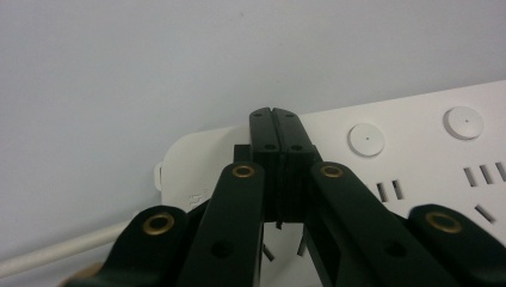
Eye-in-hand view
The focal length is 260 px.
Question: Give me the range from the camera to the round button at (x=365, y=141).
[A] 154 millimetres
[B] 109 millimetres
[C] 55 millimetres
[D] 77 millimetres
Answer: [B]

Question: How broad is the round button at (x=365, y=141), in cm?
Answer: 1.4 centimetres

